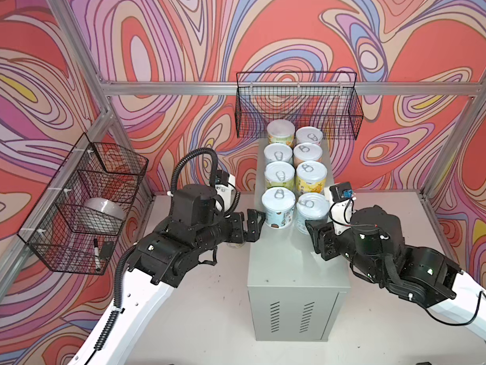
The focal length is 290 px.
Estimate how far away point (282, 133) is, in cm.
78.2
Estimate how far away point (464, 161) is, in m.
1.056
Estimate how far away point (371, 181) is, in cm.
126.0
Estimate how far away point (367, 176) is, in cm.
123.1
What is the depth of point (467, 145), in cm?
103.0
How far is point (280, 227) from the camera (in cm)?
66.7
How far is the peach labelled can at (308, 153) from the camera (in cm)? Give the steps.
True span ≈ 7.9 cm
Endpoints: (293, 153), (323, 153)
Span in the image = 323 - 293 = 30 px
Depth = focal length × true span / span in the image = 290 × 7.9 / 30 = 76.4 cm
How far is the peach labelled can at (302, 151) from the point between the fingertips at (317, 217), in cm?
21.3
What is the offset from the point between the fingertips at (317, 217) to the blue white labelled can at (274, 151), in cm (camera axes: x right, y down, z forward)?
-9.8, -17.3, 11.8
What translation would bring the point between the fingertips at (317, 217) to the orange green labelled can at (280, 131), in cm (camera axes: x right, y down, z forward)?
-8.2, -23.5, 14.4
